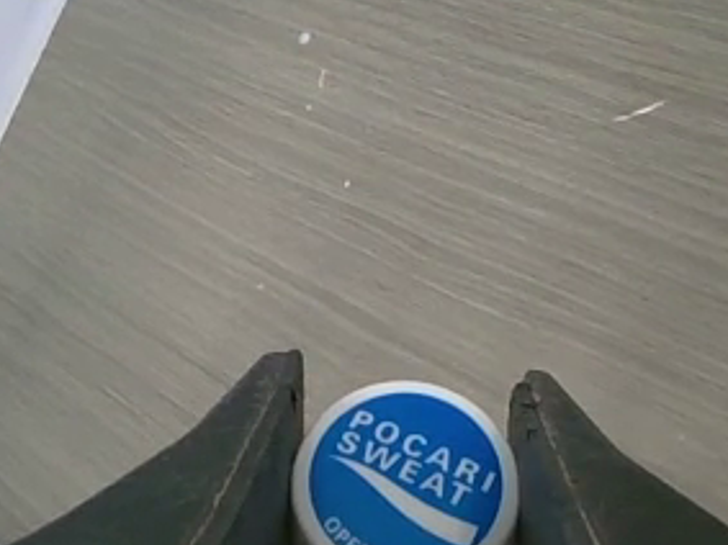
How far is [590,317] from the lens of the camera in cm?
44.0

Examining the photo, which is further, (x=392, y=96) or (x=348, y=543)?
(x=392, y=96)

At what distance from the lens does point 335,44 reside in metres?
0.556

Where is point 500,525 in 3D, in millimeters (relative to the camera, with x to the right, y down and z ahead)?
(17, 32, 125)

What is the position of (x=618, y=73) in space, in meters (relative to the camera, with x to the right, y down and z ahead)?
(0.118, -0.092, 0.458)

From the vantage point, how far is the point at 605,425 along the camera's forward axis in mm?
426

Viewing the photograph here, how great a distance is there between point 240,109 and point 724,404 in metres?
0.321

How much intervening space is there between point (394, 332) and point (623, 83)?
16.1 cm

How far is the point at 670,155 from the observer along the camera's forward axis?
1.430 feet

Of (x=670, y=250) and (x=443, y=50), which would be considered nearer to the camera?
(x=670, y=250)

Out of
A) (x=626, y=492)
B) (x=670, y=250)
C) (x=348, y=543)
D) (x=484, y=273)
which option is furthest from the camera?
(x=484, y=273)

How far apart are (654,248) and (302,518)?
1.096ft

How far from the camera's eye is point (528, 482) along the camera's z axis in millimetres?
119

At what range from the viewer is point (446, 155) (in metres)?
0.500

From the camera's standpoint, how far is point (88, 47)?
67.3 cm

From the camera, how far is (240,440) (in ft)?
0.365

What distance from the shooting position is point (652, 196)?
43.6 centimetres

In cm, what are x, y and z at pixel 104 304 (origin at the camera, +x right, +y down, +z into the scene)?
(-15.4, 1.9, 61.0)

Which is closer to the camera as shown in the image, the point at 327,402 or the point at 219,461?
the point at 219,461

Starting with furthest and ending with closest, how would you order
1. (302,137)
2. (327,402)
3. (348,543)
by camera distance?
(302,137)
(327,402)
(348,543)

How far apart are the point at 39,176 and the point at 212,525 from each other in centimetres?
62.1

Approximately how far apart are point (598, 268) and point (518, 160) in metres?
0.069

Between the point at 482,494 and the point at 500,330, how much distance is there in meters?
0.340
